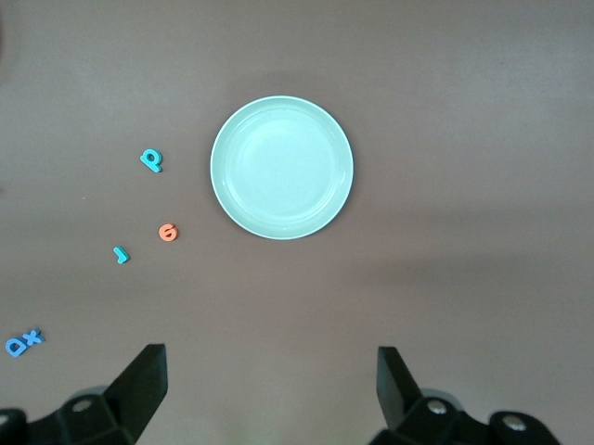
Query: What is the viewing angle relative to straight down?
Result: ~13°
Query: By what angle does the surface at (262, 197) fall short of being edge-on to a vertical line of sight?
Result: ~89°
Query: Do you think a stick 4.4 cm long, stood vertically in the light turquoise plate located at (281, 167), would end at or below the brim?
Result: nope
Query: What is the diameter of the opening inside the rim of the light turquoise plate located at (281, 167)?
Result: ~18.7 cm
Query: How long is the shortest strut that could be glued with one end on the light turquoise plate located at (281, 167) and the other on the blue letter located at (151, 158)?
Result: ~7.5 cm
